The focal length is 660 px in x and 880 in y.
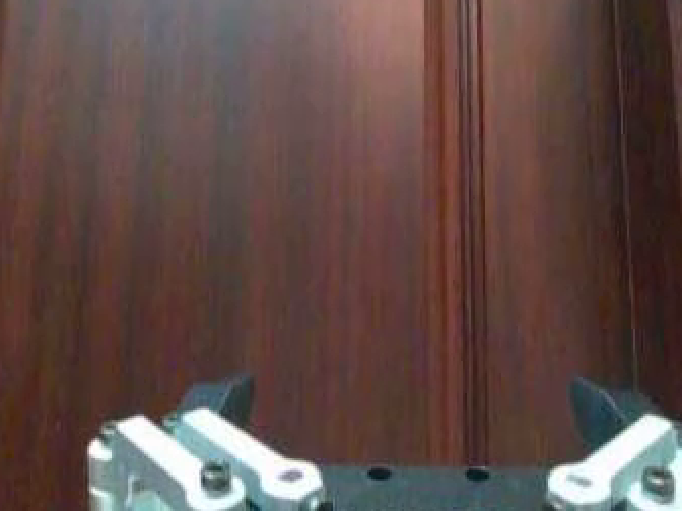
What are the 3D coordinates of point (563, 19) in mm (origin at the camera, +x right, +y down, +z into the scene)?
(188, -150, 535)

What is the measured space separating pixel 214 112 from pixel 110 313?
14.3 cm

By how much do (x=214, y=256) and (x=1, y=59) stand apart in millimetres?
217

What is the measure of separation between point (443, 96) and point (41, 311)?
1.123ft

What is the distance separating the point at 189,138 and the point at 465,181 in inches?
8.88

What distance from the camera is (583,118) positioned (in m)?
0.526

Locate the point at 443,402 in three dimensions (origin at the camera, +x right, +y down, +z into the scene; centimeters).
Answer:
(8.0, 8.4, 51.5)

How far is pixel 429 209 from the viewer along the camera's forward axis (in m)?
0.528

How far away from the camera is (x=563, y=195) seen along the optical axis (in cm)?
52.2

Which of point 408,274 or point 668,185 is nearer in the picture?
point 668,185

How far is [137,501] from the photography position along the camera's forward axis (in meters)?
0.162

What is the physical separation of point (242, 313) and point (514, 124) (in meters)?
0.246

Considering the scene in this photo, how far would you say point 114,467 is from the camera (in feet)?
0.522

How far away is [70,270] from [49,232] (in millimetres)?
29

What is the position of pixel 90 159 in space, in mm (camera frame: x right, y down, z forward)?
(-201, -60, 542)

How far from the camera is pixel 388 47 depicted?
542mm

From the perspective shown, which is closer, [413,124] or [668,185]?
[668,185]

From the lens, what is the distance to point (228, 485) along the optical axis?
0.457ft

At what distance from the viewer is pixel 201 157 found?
1.771 feet

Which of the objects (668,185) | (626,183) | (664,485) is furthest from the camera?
(626,183)

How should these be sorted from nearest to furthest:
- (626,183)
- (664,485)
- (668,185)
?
(664,485) < (668,185) < (626,183)

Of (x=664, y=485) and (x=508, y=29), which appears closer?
(x=664, y=485)

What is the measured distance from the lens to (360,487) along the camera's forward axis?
0.136m
